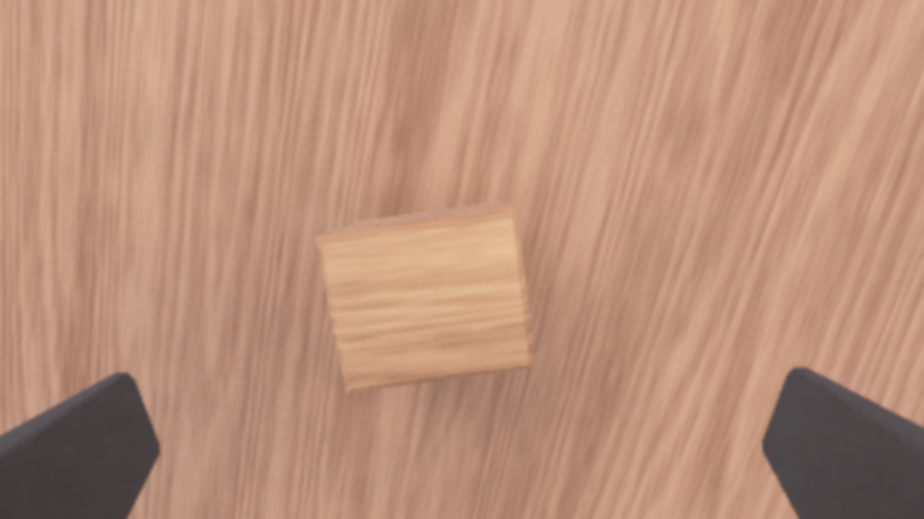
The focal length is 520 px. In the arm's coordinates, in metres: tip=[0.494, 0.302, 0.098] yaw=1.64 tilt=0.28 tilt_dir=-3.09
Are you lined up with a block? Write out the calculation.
Block: at (428, 296)
Where the gripper would land: (457, 362)
Offset right in the image ≈ -0.005 m
Offset up in the image ≈ 0.014 m
Image right, in the arm's axes = (cos(yaw), sin(yaw)) = (cos(1.64), sin(1.64)) = (-0.069, 0.998)
Image up, in the arm's axes = (-sin(yaw), cos(yaw)) = (-0.998, -0.069)
Move = offset right × image right + offset up × image up = -0.005 × (-0.069, 0.998) + 0.014 × (-0.998, -0.069) = (-0.014, -0.006) m
Goal = tip + move = (0.494, 0.302) + (-0.014, -0.006) = (0.480, 0.296) m
Length of the move = √((-0.014)² + (-0.006)²) = 0.015 m
Lined up (within 0.02 m)? 0.015 < 0.02, so yes
